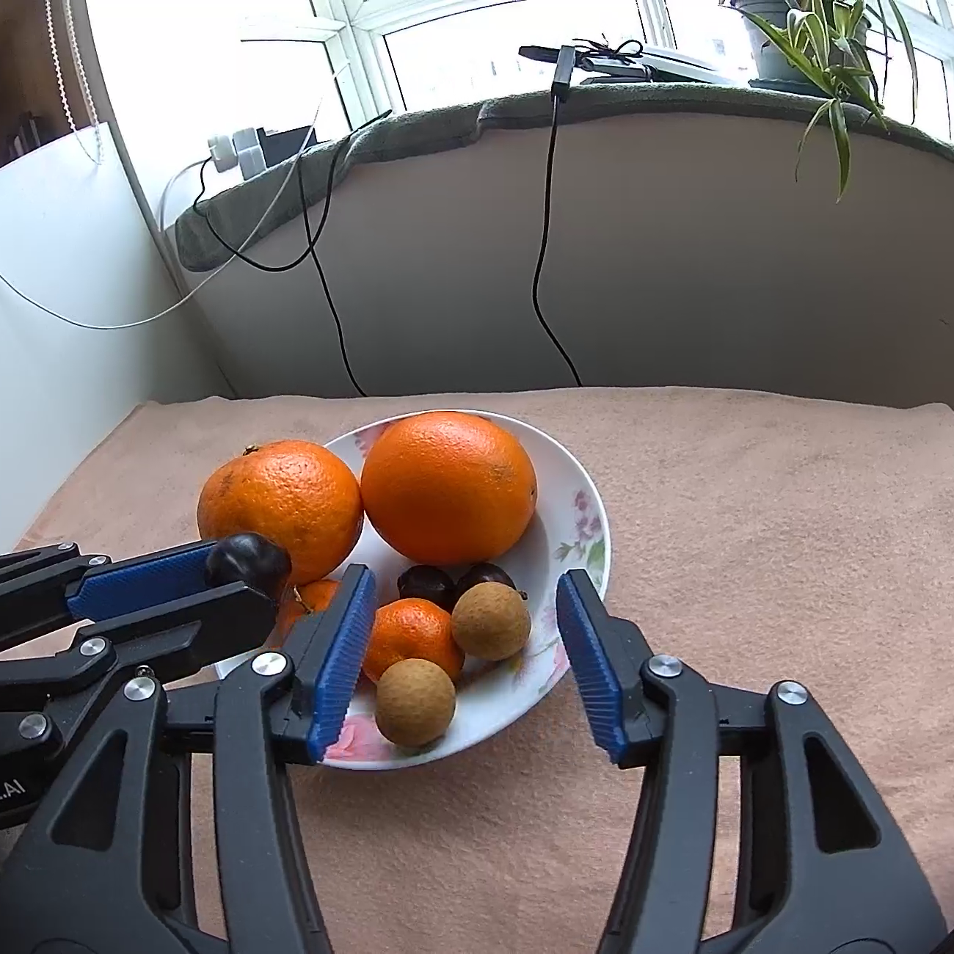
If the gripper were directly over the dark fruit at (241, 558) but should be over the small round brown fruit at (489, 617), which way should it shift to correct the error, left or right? right
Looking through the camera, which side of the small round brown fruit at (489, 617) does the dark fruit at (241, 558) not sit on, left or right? right
